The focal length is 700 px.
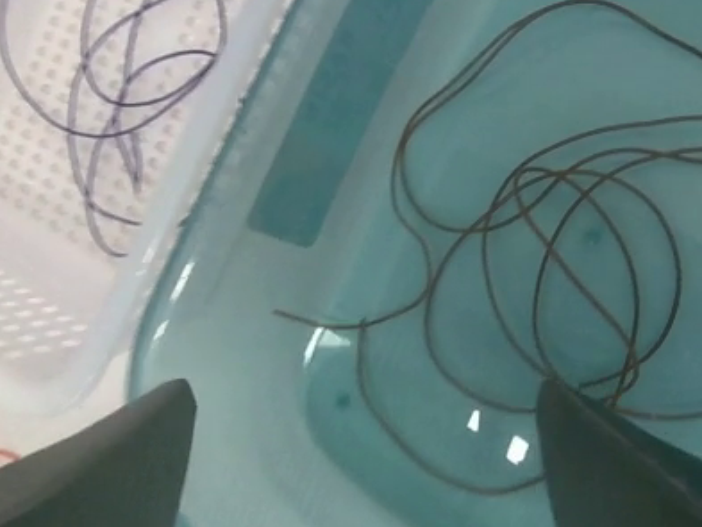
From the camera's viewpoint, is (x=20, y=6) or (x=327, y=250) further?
(x=20, y=6)

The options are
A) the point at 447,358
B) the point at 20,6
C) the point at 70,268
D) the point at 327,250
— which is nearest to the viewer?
the point at 447,358

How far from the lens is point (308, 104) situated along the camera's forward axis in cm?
28.5

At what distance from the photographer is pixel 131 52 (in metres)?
0.396

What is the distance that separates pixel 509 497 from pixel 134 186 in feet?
0.815

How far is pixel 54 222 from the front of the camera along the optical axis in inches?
15.71

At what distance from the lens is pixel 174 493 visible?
138 millimetres

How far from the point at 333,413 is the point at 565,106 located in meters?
0.172

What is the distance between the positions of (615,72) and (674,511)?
0.255 m

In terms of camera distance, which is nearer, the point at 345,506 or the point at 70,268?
the point at 345,506

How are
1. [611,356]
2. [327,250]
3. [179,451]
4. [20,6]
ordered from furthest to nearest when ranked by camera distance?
1. [20,6]
2. [327,250]
3. [611,356]
4. [179,451]

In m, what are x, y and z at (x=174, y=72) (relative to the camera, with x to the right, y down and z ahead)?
(-0.094, -0.101, 0.383)

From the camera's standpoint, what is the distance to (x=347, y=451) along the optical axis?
0.318 metres

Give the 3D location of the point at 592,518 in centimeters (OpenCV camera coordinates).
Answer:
(4.1, 4.4, 11.4)

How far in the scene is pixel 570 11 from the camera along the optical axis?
0.313 m

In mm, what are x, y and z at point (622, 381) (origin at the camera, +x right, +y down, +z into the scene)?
(111, 48, 278)

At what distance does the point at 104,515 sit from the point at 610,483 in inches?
3.08

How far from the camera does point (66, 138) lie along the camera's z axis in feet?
1.325

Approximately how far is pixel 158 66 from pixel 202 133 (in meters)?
0.157

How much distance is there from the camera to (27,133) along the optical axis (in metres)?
0.419

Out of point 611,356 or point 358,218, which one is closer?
point 611,356

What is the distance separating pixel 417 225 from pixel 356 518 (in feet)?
0.450

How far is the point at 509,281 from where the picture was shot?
0.303 m
